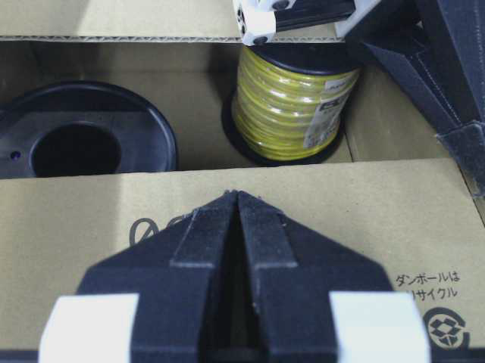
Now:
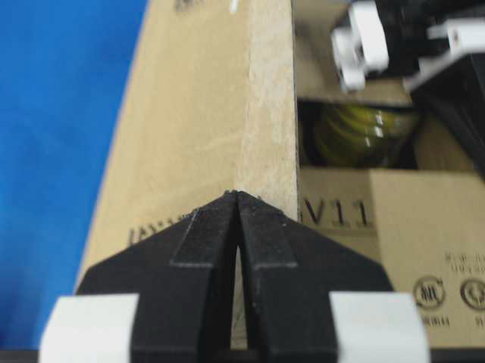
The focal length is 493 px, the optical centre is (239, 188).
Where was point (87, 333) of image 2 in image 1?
on the gripper
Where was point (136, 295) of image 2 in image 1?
on the gripper
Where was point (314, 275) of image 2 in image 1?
on the gripper
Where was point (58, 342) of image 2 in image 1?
on the gripper
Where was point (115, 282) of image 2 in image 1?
on the gripper
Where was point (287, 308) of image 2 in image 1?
on the gripper
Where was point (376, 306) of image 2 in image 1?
on the gripper
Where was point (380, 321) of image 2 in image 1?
on the gripper
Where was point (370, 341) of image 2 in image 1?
on the gripper
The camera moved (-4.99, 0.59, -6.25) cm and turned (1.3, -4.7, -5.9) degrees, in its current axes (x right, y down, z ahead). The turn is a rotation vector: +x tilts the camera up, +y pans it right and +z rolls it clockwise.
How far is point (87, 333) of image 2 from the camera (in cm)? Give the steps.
In image 1: it moves with the camera, so can't triangulate
Depth by eye: about 7.8 cm
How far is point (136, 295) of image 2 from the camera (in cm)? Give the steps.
In image 1: it moves with the camera, so can't triangulate
Depth by eye: about 8.5 cm
